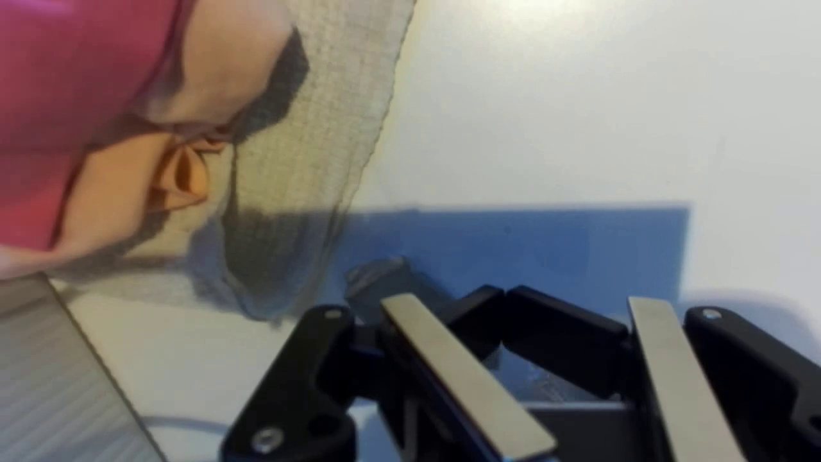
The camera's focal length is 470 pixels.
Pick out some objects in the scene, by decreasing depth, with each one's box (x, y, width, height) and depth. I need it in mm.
1. gray ribbed panel: [0, 277, 163, 185], 196 mm
2. beige cloth: [51, 0, 363, 319], 181 mm
3. orange cloth: [0, 0, 292, 279], 133 mm
4. pink cloth: [0, 0, 182, 250], 114 mm

